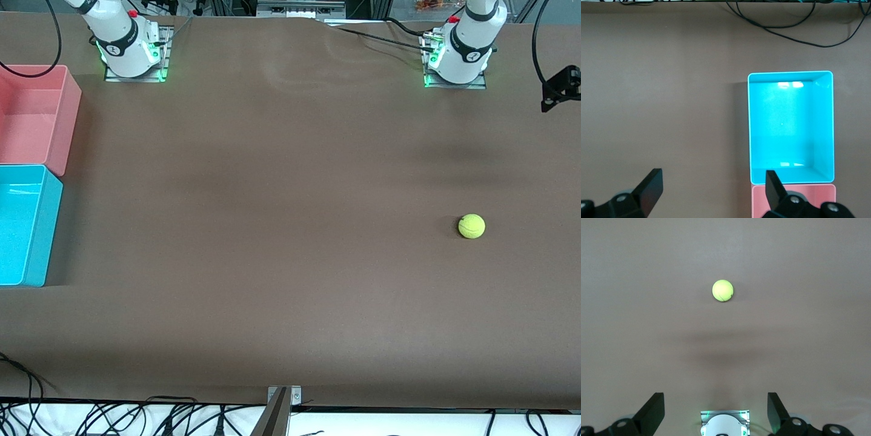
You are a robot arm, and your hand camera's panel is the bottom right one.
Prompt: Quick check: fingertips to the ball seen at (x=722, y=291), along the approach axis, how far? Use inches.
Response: 15.0 in in the pointing direction.

